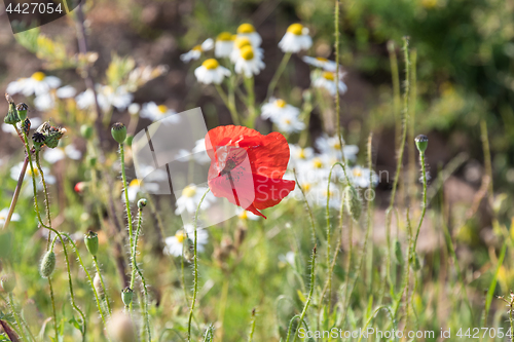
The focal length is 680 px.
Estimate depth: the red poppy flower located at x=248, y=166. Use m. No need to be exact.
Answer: Maybe 0.43 m.
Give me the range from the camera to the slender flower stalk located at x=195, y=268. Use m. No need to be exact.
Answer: I'd say 0.39 m.
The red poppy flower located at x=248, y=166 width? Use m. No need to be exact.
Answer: 0.06 m or so.
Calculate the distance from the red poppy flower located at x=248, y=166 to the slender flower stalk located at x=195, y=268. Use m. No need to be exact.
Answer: roughly 0.08 m
